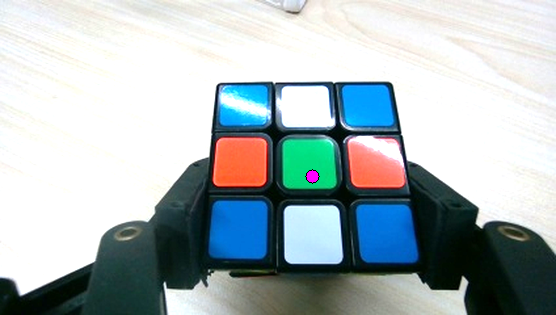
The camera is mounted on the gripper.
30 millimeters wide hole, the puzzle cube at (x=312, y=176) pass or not No
